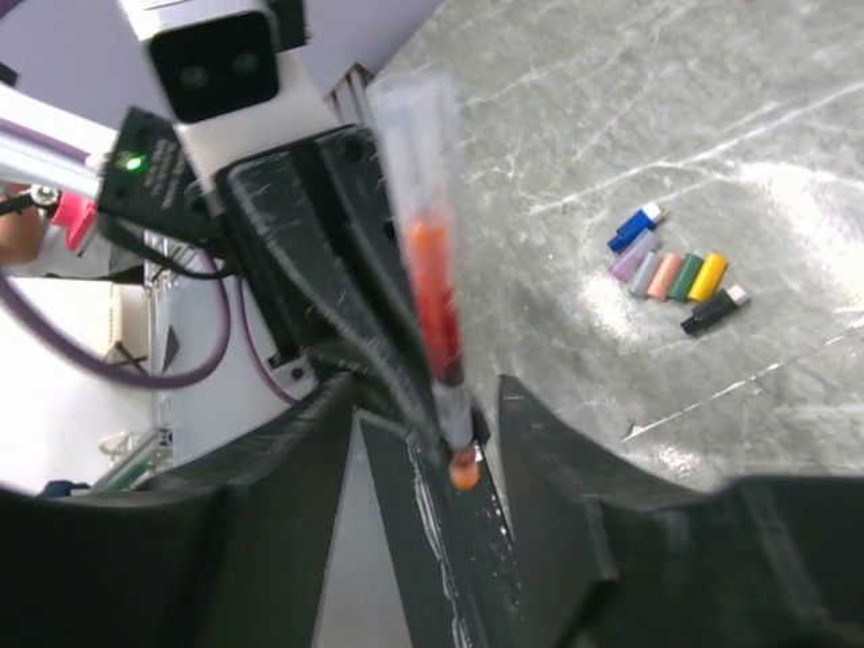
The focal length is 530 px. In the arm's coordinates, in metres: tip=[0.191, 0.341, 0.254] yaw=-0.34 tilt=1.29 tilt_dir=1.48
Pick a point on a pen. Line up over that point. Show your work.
Pen: at (435, 311)
Where the gripper would land: (443, 391)
Gap right in the picture ~ 0.020 m
Gap up in the picture ~ 0.013 m
Picture right, in the arm's axes = (cos(yaw), sin(yaw)) = (cos(-0.34), sin(-0.34)) = (0.943, -0.333)
Picture up, in the arm's axes = (-sin(yaw), cos(yaw)) = (0.333, 0.943)
Move = gap right * picture right + gap up * picture up = 0.020 * (0.943, -0.333) + 0.013 * (0.333, 0.943) = (0.023, 0.006) m
Target = tip + move = (0.191, 0.341) + (0.023, 0.006) = (0.214, 0.347) m
Distance to move = sqrt(0.023**2 + 0.006**2) = 0.024 m
Lined up to begin with (within 0.02 m)? 0.024 >= 0.02, so no
